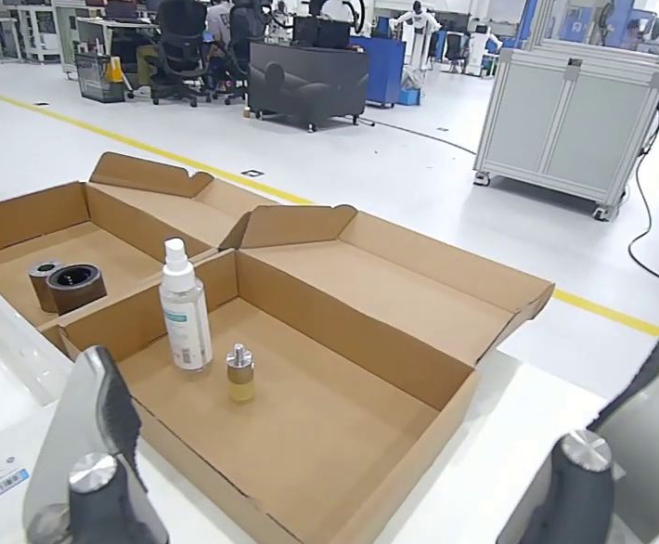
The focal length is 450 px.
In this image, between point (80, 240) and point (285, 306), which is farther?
point (80, 240)

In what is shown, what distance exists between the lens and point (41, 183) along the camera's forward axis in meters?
2.34

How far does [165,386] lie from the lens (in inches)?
17.33

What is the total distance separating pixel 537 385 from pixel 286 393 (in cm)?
27.6

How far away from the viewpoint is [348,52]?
3.51 meters

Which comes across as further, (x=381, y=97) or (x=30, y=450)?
(x=381, y=97)

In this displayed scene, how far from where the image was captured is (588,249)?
2.14 meters

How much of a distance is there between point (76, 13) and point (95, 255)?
4.83 meters

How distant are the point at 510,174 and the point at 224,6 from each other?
3014 mm

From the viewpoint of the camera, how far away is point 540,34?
242.3 cm

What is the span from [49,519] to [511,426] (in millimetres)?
423

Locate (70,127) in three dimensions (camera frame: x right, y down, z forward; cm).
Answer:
(-179.7, -99.9, 322.2)

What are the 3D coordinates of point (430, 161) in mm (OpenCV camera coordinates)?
(692, -781, 3140)

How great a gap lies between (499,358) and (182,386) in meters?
0.35

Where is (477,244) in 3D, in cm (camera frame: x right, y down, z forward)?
(69.2, -13.9, 208.1)

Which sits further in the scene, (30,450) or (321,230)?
(321,230)

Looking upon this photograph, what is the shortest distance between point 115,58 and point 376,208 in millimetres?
3122

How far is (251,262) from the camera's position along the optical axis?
1.779 ft

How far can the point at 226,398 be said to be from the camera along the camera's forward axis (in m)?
0.43

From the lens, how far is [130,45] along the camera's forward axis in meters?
4.22

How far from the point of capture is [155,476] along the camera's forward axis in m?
0.36

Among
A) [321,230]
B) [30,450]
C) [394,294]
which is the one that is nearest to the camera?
[30,450]

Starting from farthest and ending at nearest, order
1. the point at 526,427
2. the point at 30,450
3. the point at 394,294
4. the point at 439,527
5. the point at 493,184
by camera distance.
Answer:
the point at 493,184 → the point at 394,294 → the point at 526,427 → the point at 439,527 → the point at 30,450
